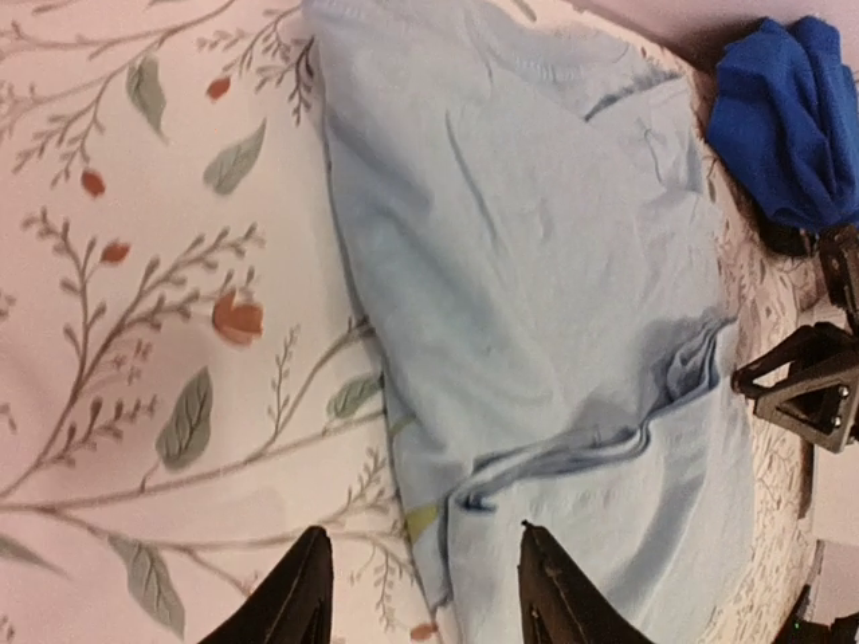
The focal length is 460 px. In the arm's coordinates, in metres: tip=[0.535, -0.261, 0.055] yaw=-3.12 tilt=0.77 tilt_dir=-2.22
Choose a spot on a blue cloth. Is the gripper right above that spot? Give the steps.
Blue cloth: pixel (783, 130)
Spot straight below the gripper: (342, 494)
Gap right in the image ≈ 0.320 m
Gap up in the image ≈ 0.219 m
Image right, in the arm's axes = (cos(yaw), sin(yaw)) = (cos(-3.12), sin(-3.12)) = (-1.000, -0.022)
Image up, in the arm's axes = (-sin(yaw), cos(yaw)) = (0.022, -1.000)
Move = gap right * image right + gap up * image up = 0.320 * (-1.000, -0.022) + 0.219 * (0.022, -1.000) = (-0.315, -0.226) m
Target = tip + move = (0.535, -0.261) + (-0.315, -0.226) = (0.220, -0.487) m
Distance to move = sqrt((-0.315)^2 + (-0.226)^2) = 0.388 m
Lined up (within 0.02 m)? 0.388 >= 0.02, so no
